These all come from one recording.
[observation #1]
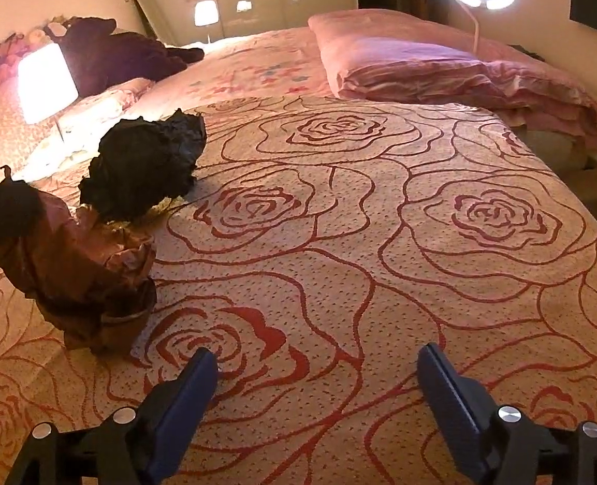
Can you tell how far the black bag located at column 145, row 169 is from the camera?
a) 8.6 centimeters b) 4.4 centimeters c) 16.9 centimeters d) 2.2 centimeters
c
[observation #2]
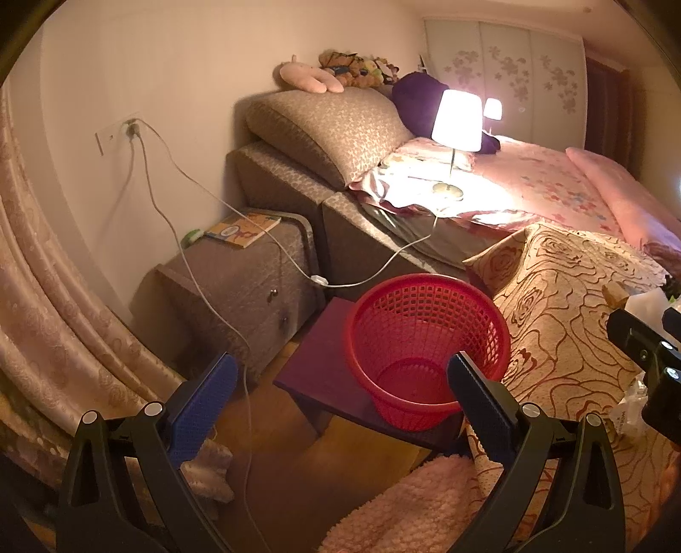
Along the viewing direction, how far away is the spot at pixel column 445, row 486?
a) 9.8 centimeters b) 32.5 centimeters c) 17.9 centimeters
c
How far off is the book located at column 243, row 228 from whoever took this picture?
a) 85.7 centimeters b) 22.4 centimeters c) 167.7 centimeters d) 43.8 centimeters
a
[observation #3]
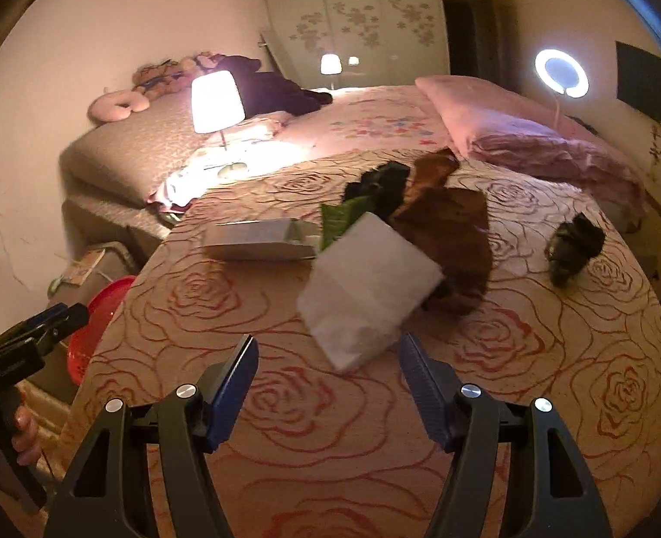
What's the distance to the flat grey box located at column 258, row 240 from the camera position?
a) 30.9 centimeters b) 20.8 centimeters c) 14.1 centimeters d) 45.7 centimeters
b
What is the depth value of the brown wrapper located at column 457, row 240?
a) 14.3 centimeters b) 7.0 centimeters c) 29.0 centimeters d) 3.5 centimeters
a
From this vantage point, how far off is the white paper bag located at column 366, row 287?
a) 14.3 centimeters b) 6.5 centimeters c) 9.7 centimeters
a
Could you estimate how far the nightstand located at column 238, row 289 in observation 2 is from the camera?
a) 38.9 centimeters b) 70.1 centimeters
b
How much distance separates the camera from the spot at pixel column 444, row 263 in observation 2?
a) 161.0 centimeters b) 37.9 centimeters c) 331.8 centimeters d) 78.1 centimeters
d
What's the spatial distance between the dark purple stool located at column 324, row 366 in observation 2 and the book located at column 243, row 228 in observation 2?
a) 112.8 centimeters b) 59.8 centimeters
b
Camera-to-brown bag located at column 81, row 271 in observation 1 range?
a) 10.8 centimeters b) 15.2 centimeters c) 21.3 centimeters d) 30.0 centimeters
a
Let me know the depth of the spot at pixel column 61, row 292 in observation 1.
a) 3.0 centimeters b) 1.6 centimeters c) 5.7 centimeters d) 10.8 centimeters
d
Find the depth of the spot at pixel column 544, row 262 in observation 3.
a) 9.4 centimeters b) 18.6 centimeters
b
